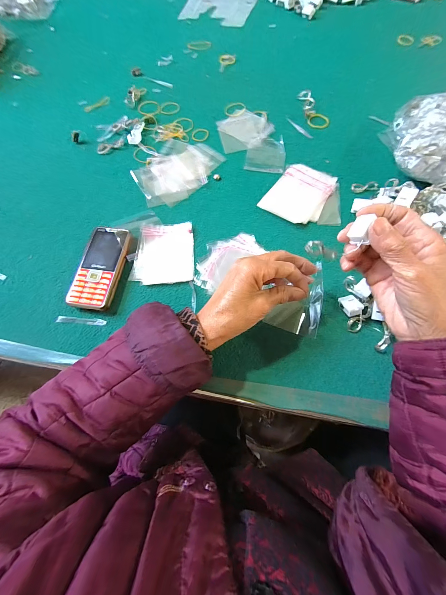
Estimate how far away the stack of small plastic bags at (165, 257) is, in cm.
35.7
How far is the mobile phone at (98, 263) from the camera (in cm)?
34.6
